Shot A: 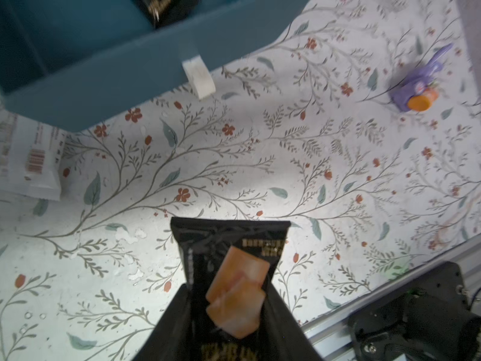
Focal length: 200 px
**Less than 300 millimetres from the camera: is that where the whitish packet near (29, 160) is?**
Yes

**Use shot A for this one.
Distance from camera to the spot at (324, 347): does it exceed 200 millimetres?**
Yes

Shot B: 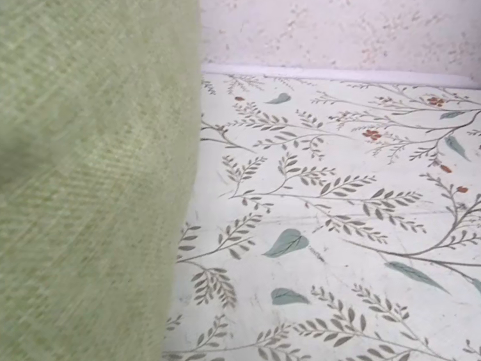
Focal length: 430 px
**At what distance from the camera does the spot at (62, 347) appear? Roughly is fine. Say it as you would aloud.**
One hundred eleven millimetres

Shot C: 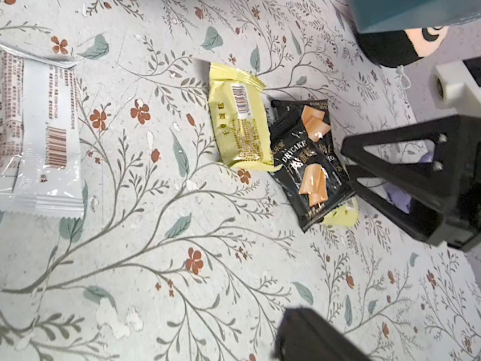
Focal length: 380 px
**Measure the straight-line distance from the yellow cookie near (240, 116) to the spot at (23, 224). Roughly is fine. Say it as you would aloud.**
One hundred eighty-three millimetres

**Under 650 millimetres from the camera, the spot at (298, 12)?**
Yes

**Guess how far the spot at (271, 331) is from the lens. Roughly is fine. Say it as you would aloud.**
Two hundred ninety-four millimetres

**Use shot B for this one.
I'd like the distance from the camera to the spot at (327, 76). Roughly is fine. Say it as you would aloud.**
Four hundred forty-eight millimetres

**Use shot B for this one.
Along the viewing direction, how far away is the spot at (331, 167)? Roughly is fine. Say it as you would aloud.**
Three hundred twenty-eight millimetres

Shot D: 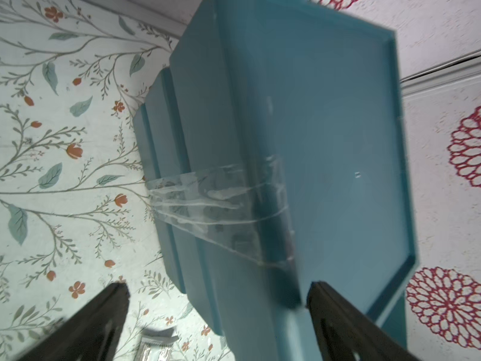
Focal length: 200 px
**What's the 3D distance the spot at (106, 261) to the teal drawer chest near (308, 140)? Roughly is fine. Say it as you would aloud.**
Two hundred sixty millimetres

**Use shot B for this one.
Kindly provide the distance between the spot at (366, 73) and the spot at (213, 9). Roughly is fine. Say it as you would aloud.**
One hundred seventy millimetres

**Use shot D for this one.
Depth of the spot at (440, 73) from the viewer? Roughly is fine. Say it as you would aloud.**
Five hundred twenty-nine millimetres

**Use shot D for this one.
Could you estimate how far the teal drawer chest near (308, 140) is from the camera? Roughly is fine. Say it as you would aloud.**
One hundred fourteen millimetres

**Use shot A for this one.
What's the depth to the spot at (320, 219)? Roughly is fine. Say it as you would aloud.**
Two hundred sixty-seven millimetres

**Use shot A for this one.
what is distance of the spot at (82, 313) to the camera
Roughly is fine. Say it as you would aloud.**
One hundred eighty-eight millimetres

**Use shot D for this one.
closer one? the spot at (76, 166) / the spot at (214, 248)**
The spot at (214, 248)

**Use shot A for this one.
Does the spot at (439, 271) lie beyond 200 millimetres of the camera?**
Yes

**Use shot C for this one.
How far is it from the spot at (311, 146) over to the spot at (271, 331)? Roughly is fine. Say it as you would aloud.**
One hundred forty millimetres

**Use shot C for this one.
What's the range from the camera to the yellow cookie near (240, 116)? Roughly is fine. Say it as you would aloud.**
Three hundred five millimetres

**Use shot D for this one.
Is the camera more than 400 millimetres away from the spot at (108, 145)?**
No

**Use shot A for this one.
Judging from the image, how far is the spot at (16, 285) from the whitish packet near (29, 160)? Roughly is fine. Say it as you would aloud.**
One hundred nine millimetres

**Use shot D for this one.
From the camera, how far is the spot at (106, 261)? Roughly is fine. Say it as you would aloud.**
Two hundred thirty-five millimetres

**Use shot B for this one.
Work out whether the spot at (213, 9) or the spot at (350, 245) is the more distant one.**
The spot at (213, 9)

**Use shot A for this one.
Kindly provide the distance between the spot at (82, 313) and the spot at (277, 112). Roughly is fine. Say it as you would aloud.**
Two hundred ninety-one millimetres

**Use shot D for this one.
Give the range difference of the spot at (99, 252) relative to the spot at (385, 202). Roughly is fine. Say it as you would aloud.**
Fifty-seven millimetres

